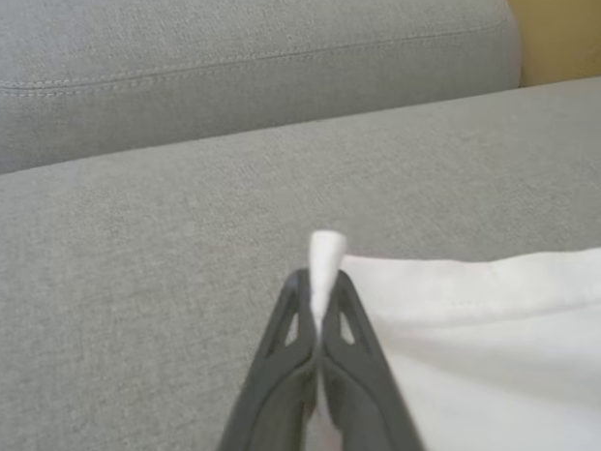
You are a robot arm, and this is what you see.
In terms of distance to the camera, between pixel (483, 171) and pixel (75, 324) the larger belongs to pixel (483, 171).
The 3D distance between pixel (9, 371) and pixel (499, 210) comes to 22.2 cm.
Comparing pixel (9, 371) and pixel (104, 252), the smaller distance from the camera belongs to pixel (9, 371).
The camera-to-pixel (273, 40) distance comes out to 39.6 cm.
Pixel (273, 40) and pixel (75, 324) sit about 29.5 cm from each other.
